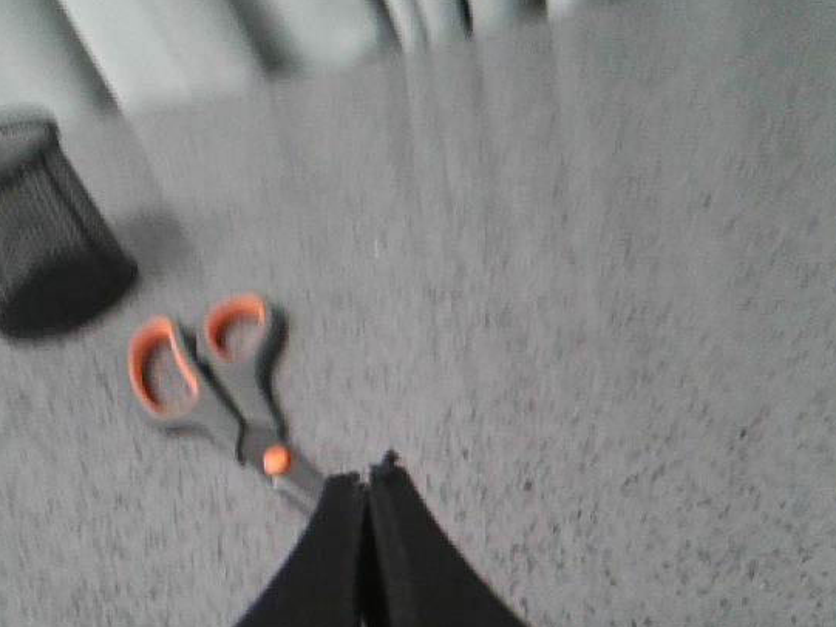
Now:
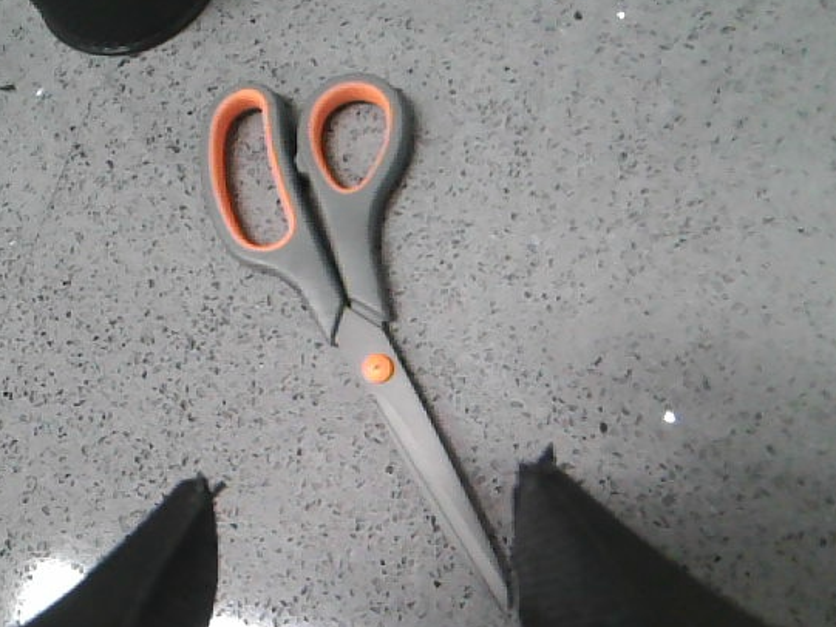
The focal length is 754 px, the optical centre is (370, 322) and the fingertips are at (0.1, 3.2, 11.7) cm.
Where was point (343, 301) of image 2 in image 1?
[242, 426]
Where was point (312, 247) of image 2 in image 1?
[214, 399]
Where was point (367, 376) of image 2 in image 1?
[269, 468]
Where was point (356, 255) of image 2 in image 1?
[248, 393]
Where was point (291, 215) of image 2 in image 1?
[195, 384]
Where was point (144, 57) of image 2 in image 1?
[77, 329]
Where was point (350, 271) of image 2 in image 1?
[245, 404]
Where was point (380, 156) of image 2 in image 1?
[260, 334]
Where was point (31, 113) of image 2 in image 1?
out of view
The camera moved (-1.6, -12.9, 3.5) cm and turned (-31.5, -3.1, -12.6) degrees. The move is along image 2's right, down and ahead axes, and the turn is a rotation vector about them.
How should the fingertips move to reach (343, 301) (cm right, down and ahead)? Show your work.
In image 1: (242, 426)
Lens distortion: small
Corrected for the turn = (242, 426) rotated by (31.5, 3.1, 12.6) degrees = (303, -34)
Shift in y = -34 − 301 = -335 px
Pixels from centre = -34 − 322 = -356 px
Depth = (focal length × move down − pixels from centre × move ahead) / shift = (754 × (-12.9) − (-356) × 3.5) / (-335) = (-9726.6 − (-1246)) / (-335) = -8480.6 / (-335) = 25.3 cm
Right of the camera = (x − centre x) × depth / focal length = (343 − 370) × 25.3 / 754 = -0.9 cm
Down from the camera = (y − centre y) × depth / focal length = (301 − 322) × 25.3 / 754 = -0.7 cm
Offset = (right, down, depth) − fingertips = (-0.9, -0.7, 25.3) − (0.1, 3.2, 11.7) = (-1.0, -3.9, 13.6) cm
Between the fingers? no
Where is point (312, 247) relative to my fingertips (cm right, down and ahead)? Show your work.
In image 1: (214, 399)
Lens distortion: small
Corrected for the turn = (214, 399) rotated by (31.5, 3.1, 12.6) degrees = (277, -73)
Shift in y = -73 − 247 = -320 px
Pixels from centre = -73 − 322 = -395 px
Depth = (focal length × move down − pixels from centre × move ahead) / shift = (754 × (-12.9) − (-395) × 3.5) / (-320) = (-9726.6 − (-1382.5)) / (-320) = -8344.1 / (-320) = 26.1 cm
Right of the camera = (x − centre x) × depth / focal length = (312 − 370) × 26.1 / 754 = -2.0 cm
Down from the camera = (y − centre y) × depth / focal length = (247 − 322) × 26.1 / 754 = -2.6 cm
Offset = (right, down, depth) − fingertips = (-2.0, -2.6, 26.1) − (0.1, 3.2, 11.7) = (-2.1, -5.8, 14.4) cm
Between the fingers? no
